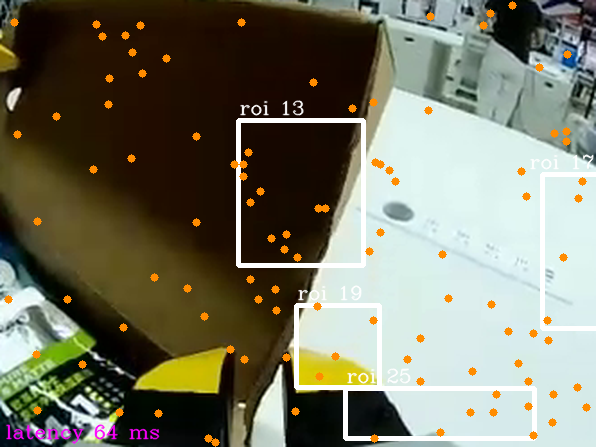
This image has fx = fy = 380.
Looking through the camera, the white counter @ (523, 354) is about 0.29 meters away.
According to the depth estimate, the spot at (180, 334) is 0.17 meters from the camera.
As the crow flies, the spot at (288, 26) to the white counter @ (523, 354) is 0.33 meters.
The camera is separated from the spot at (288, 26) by 0.14 meters.
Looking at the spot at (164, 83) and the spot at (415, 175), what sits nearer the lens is the spot at (164, 83).
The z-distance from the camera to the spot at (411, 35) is 2.67 meters.
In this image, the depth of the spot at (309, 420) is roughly 0.08 meters.
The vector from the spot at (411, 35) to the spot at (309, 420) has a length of 3.15 meters.
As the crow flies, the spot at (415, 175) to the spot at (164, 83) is 0.44 meters.
